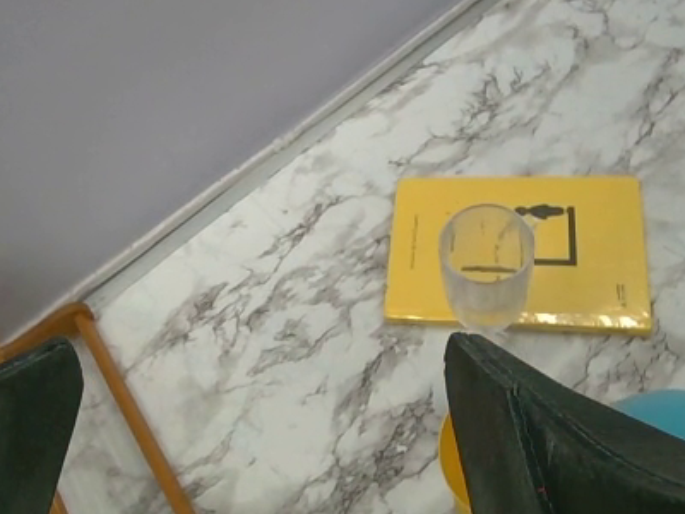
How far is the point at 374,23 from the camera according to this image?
2.389 ft

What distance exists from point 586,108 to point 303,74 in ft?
0.938

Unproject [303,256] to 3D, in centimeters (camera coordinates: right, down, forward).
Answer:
(-3.9, -0.1, 65.8)

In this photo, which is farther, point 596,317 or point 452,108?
point 452,108

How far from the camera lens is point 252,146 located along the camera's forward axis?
0.727 m

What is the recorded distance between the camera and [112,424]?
1.986 ft

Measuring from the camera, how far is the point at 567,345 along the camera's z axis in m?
0.570

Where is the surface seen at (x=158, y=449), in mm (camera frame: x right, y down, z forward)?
(-160, 167, 568)

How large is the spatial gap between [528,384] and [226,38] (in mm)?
569

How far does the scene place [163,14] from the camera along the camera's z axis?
0.556 meters

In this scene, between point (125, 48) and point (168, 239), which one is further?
point (168, 239)

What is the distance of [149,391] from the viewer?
2.024 feet

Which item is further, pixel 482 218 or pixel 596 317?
pixel 596 317

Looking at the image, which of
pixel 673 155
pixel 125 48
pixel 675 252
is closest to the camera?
pixel 125 48

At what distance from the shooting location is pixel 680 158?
636 millimetres

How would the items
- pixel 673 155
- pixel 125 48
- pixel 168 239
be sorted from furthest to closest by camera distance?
pixel 168 239 → pixel 673 155 → pixel 125 48

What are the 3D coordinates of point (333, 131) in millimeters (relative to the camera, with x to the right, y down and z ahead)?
(-11, -136, 728)

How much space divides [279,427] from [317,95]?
36.5 centimetres

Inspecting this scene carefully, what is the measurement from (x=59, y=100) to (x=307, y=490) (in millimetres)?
383

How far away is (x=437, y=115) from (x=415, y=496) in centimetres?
38.3

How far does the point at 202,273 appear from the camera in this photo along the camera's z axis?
2.198 feet

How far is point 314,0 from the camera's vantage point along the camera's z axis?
2.149 feet

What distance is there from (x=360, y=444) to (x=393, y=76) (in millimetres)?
405
